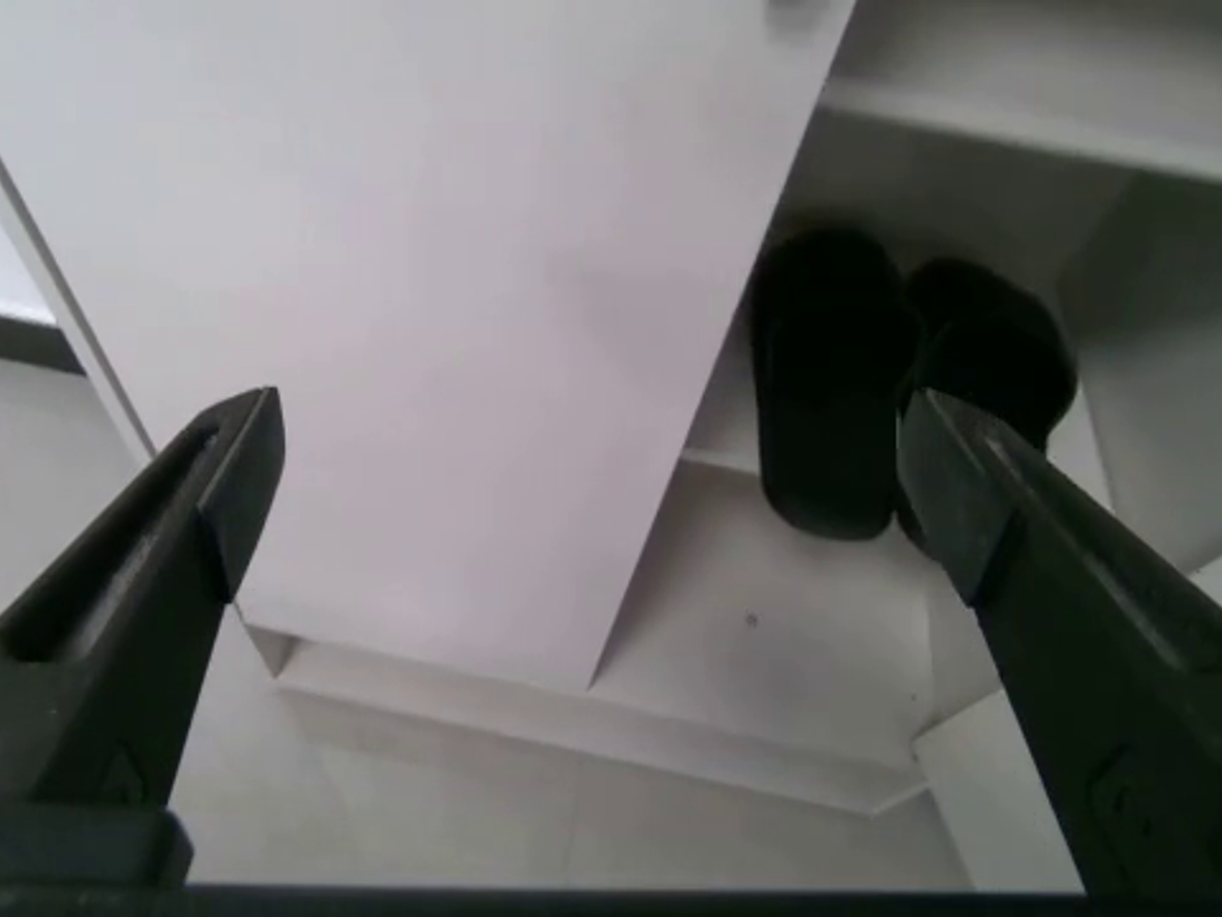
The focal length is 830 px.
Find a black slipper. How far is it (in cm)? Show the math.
Pixel: (994, 360)
Opposite edges: (911, 310), (1076, 390)
Size in pixels = √((1076 - 911)² + (390 - 310)²) = 183 px
Physical size ≈ 9.3 cm
Distance = focal length × physical size / size in pixels = 830 × 9.3 / 183 = 42.2 cm
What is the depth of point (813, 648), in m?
0.61
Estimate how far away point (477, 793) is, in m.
0.68
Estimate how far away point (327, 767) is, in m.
0.68
